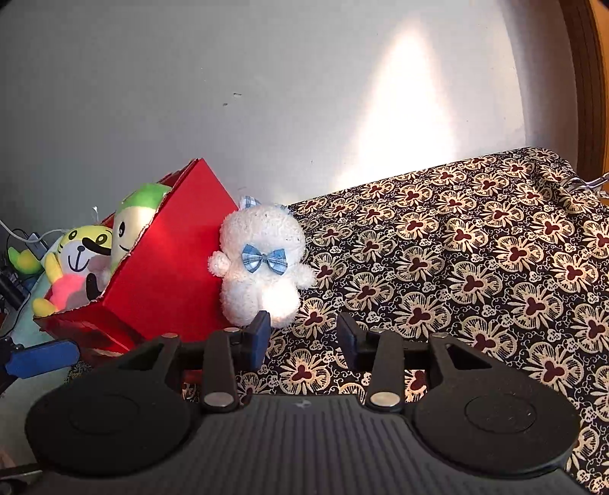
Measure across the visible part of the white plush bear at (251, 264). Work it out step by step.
Actual span ~ 8.9 cm
Edge pixels: (214, 274), (303, 252)
Span in pixels = sqrt((303 - 214)**2 + (274 - 252)**2) = 92 px
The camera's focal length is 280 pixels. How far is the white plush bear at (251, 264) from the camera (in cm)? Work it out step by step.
Depth = focal length * actual span / span in pixels = 280 * 8.9 / 92 = 27.1 cm
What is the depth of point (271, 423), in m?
0.048
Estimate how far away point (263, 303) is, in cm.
23.3
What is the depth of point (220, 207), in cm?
30.8
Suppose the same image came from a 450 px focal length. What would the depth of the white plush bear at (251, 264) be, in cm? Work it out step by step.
Depth = focal length * actual span / span in pixels = 450 * 8.9 / 92 = 43.5 cm
